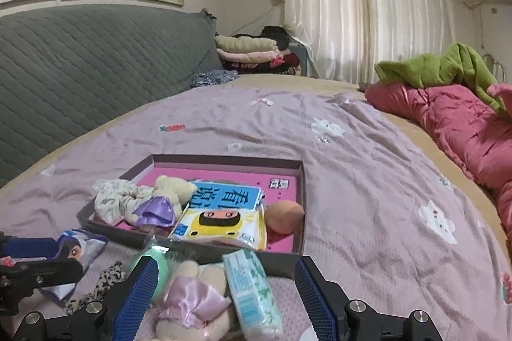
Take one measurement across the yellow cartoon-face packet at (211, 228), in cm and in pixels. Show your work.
Real span ≈ 11.0 cm
Edge pixels: (173, 230), (265, 227)
Apparent span = √((265 - 173)² + (230 - 227)²) = 92 px
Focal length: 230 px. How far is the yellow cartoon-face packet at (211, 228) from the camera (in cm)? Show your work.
Depth = focal length × real span / apparent span = 230 × 11.0 / 92 = 27.5 cm
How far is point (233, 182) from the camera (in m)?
0.40
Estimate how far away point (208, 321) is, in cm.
16.4
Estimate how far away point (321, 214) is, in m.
0.31
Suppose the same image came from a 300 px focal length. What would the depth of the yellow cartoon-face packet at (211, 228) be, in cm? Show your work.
Depth = focal length × real span / apparent span = 300 × 11.0 / 92 = 35.9 cm
